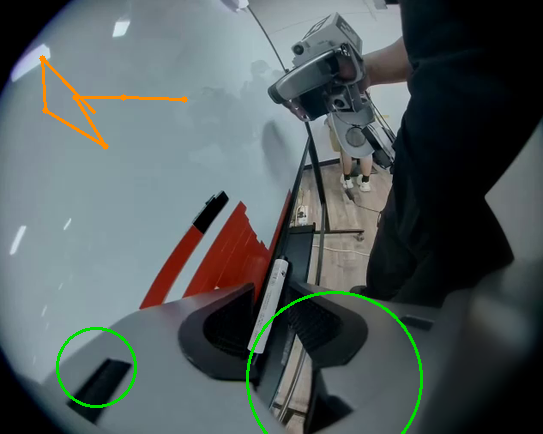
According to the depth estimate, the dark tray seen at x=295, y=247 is 17.8 centimetres from the camera.
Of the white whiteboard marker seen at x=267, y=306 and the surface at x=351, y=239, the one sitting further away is the surface at x=351, y=239.
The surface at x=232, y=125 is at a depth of 12.4 centimetres.
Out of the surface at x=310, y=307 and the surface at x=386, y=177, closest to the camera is the surface at x=310, y=307.
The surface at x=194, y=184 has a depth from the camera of 8.7 centimetres.
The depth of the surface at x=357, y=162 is 142.5 centimetres.
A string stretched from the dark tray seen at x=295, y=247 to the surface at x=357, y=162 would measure 181.4 centimetres.
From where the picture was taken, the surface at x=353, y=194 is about 122.2 centimetres away.
